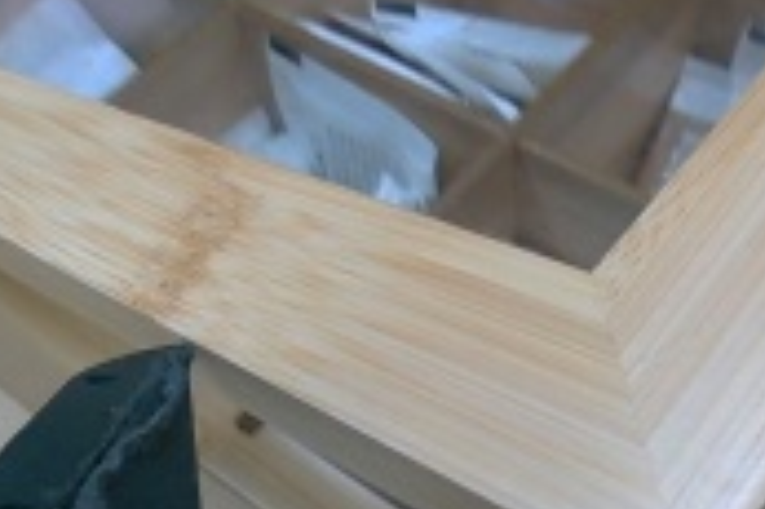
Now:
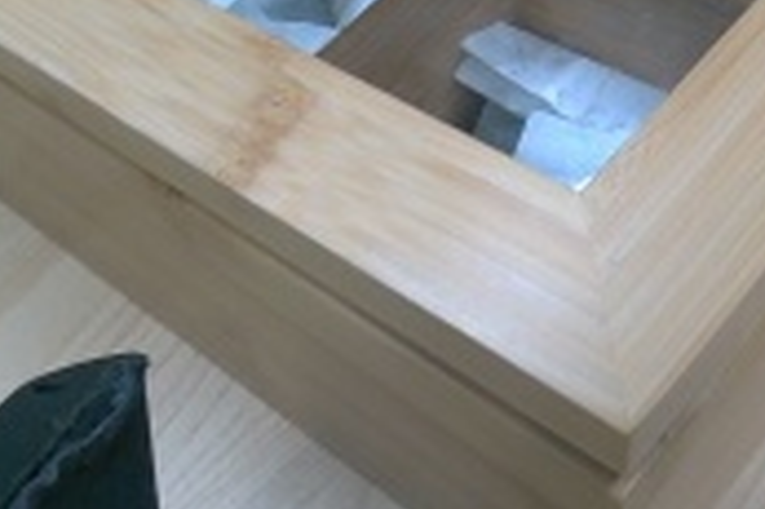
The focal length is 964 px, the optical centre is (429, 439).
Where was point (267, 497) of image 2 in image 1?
out of view
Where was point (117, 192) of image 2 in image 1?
hidden
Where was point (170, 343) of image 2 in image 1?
out of view
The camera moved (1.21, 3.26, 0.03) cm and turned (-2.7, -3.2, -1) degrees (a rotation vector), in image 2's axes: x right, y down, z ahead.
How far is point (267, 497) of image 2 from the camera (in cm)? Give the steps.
In image 1: out of view, so can't triangulate
Estimated depth ≈ 20.4 cm
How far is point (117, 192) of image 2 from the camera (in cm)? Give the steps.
In image 1: hidden, so can't triangulate
Estimated depth ≈ 16.4 cm
